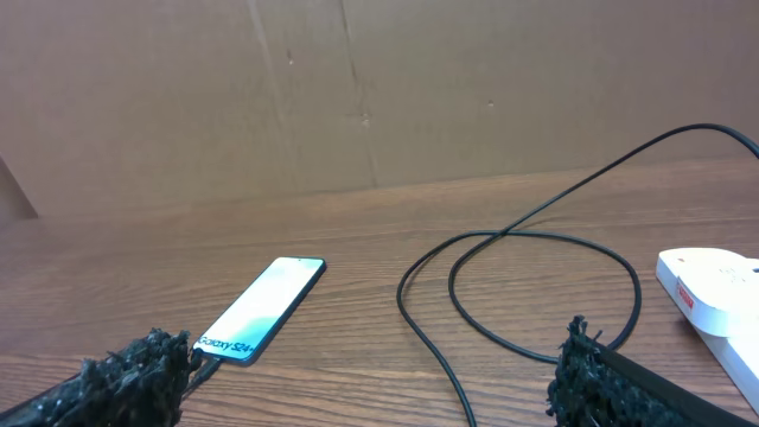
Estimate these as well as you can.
Prompt: From the wrist camera view, how far is the white adapter from the fingertips?
A: 313.6 cm
B: 29.6 cm
C: 65.0 cm
D: 142.8 cm
Response: B

Prompt: What lateral offset separates the phone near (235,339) from the gripper's fingertips?
A: right 13.9 cm
B: left 13.9 cm
Response: B

Prompt: What distance separates the phone from the camera?
A: 11.2 cm
B: 20.5 cm
C: 37.5 cm
D: 6.1 cm
Response: C

